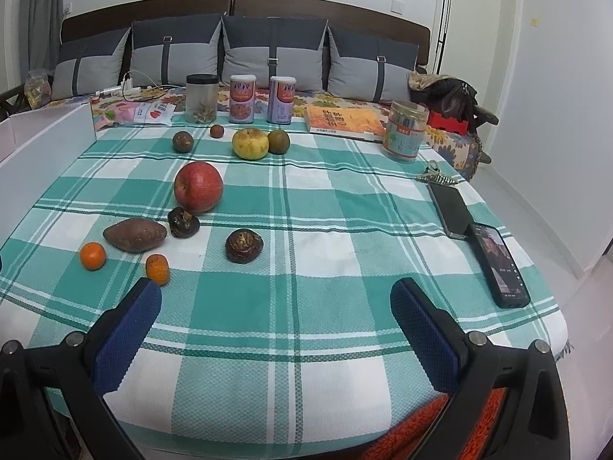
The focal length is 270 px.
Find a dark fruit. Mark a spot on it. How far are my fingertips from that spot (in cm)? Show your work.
Where the fingertips would meet: at (276, 275), depth ≈ 12.9 cm
Dark fruit: at (244, 245), depth ≈ 29.1 cm
Ahead = object depth - fingertip depth = 29.1 - 12.9 = 16.2 cm
Right of the fingertips ≈ -3.4 cm
Down from the fingertips ≈ 1.1 cm
Straight-line distance = √(ahead² + right² + down²) = √(16.2² + (-3.4)² + 1.1²) = 16.6 cm
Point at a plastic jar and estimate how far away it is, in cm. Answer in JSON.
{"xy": [202, 88], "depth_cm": 60.5}
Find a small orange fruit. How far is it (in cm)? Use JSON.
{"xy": [92, 255], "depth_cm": 24.9}
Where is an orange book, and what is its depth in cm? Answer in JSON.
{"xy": [354, 123], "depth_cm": 66.7}
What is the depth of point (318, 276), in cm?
28.8
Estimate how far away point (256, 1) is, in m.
1.27
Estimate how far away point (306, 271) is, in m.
0.29
